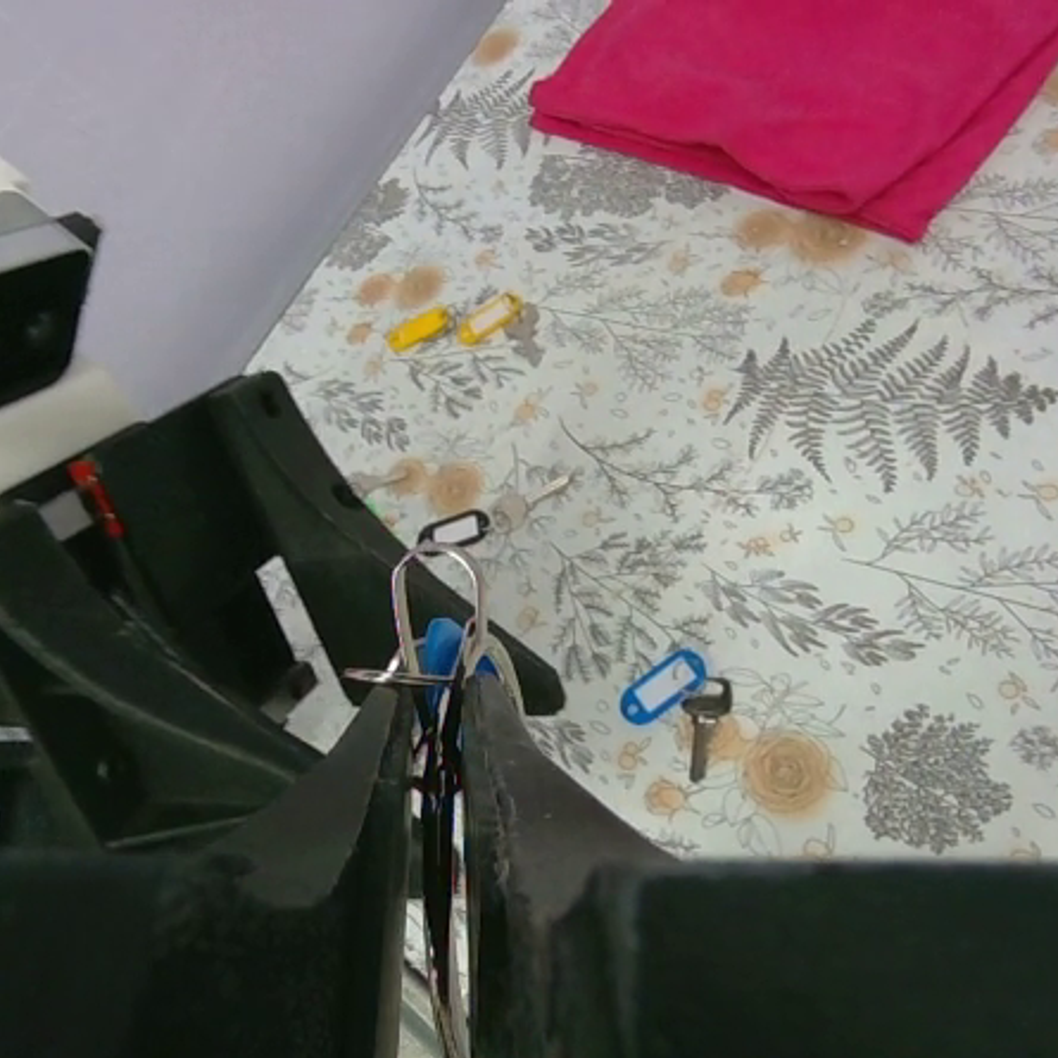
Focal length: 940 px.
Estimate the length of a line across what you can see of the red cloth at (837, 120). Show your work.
Real size: about 30.8 cm
Edges: (533, 120), (1014, 120)
Size in the image = 1014 - 533 = 481 px
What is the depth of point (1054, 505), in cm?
41.9
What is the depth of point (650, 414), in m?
0.538
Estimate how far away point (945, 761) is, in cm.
39.8
